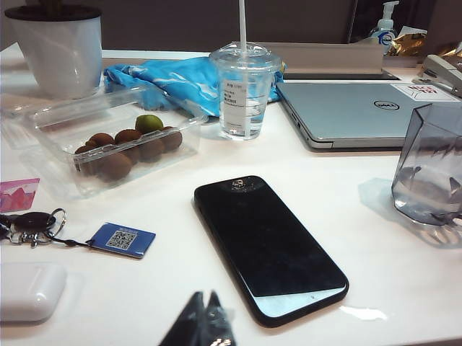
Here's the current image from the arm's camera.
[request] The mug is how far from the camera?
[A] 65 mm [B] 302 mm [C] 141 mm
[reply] B
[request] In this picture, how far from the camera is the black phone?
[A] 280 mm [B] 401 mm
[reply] A
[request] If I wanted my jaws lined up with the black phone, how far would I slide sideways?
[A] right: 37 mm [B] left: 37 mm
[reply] A
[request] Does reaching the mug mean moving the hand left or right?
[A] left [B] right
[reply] B
